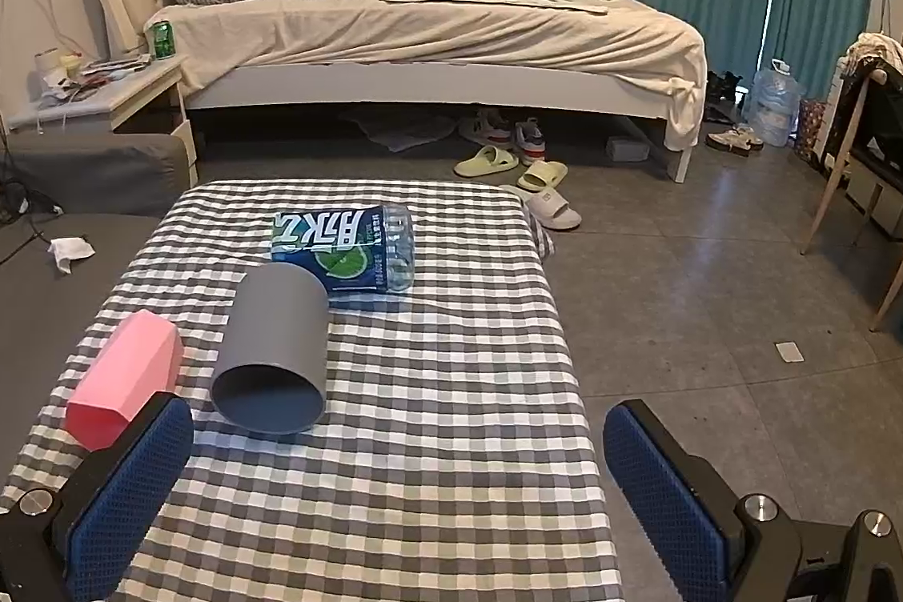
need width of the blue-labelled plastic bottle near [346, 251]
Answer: 7.1 cm
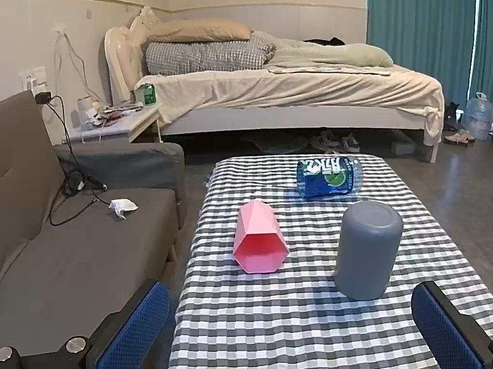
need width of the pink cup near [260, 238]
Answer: 6.1 cm
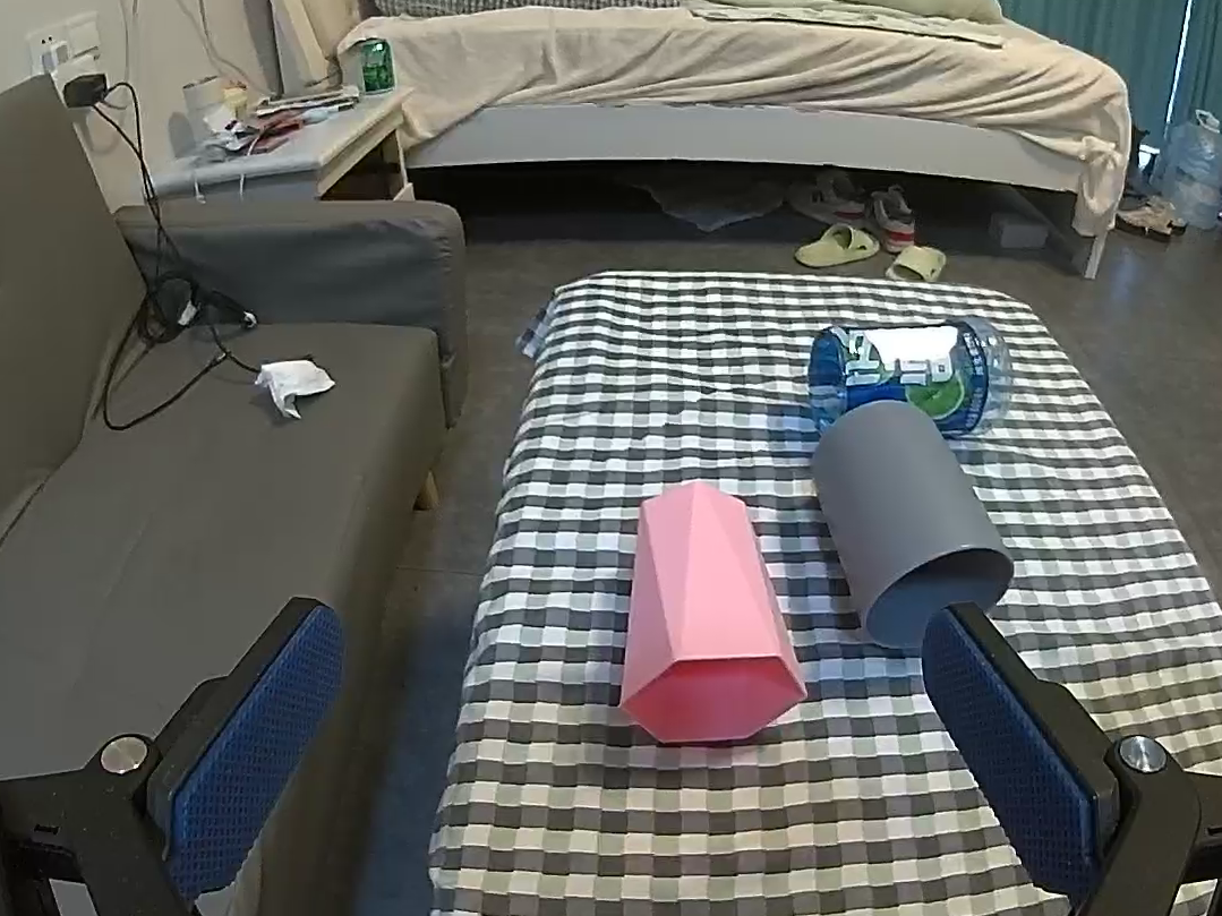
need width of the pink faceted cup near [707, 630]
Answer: 5.8 cm
